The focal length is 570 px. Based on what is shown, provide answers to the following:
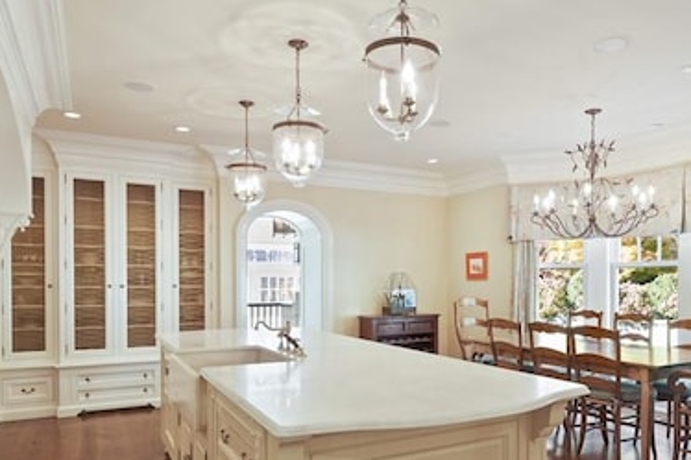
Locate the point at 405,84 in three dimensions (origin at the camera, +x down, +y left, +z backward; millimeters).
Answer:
(-536, -232, -2156)

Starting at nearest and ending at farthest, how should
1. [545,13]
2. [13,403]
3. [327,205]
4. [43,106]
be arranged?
[545,13], [43,106], [13,403], [327,205]

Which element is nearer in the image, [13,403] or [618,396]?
[618,396]

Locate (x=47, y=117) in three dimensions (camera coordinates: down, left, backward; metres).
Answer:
(-0.91, 2.46, -5.11)

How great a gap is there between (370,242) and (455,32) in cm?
392

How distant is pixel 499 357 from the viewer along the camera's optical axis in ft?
14.8

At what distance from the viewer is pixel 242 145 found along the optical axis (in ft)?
19.0

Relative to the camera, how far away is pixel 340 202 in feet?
22.2

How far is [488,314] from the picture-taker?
633 cm

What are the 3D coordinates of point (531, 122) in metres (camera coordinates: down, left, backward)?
(-0.92, -1.62, -4.88)

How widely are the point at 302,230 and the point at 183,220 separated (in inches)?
54.6

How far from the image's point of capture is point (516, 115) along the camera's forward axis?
184 inches

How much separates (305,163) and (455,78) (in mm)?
1399

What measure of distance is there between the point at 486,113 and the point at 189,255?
3389 millimetres

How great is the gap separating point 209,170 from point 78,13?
3.13m

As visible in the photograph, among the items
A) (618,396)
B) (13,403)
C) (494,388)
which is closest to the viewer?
(494,388)

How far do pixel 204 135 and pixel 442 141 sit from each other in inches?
89.3

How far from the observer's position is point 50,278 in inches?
222

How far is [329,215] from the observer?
6683 millimetres

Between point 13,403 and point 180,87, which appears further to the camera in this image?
point 13,403

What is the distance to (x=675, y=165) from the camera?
16.6 feet

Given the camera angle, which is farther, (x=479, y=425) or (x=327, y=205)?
(x=327, y=205)

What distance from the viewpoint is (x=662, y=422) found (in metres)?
4.59
